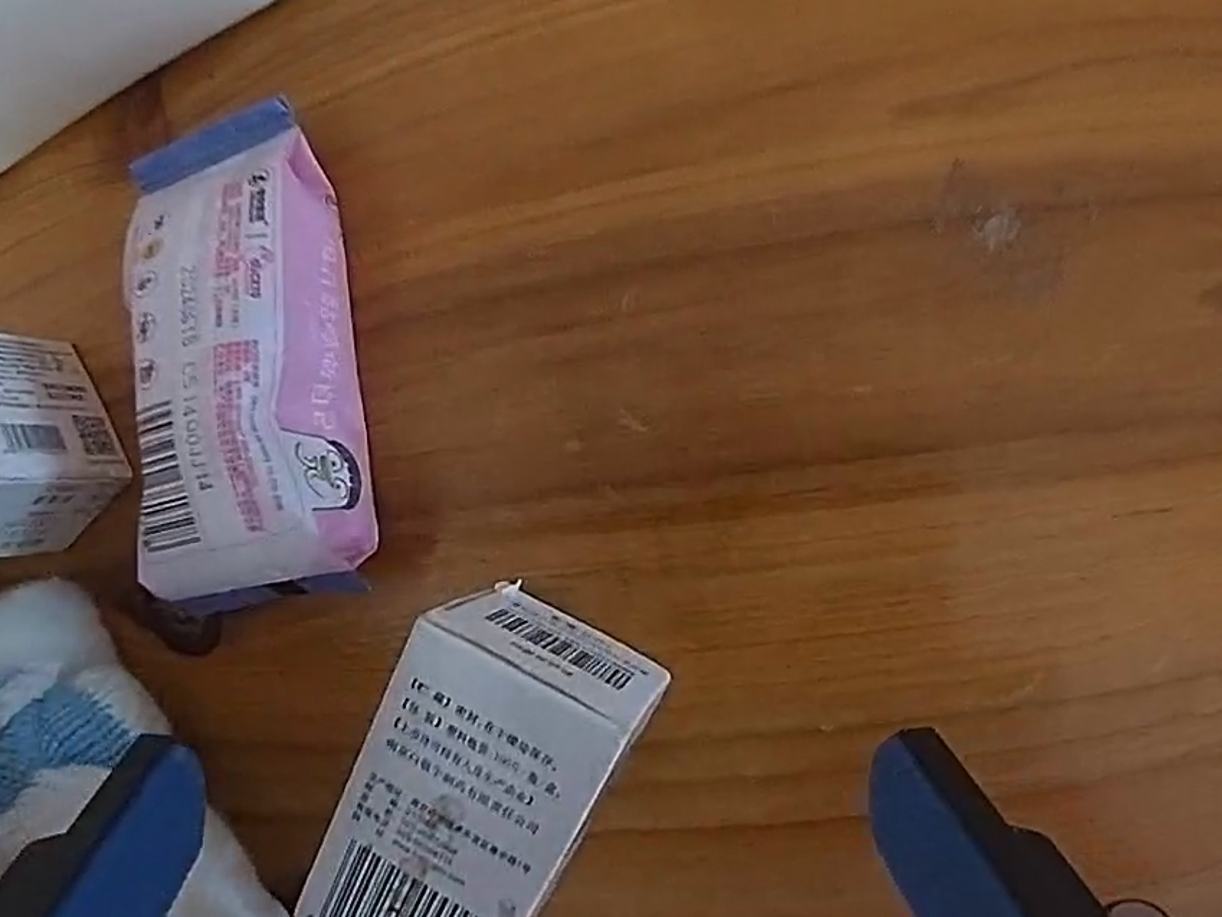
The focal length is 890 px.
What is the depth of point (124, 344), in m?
0.180
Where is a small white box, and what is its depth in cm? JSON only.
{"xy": [7, 434], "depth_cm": 14.8}
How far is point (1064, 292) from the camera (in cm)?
12.4
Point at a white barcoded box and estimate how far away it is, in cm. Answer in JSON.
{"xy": [475, 808], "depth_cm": 12.1}
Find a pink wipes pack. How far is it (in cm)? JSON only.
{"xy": [246, 376], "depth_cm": 13.7}
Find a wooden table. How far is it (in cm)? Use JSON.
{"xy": [815, 196], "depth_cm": 13.6}
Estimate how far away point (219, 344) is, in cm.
13.8
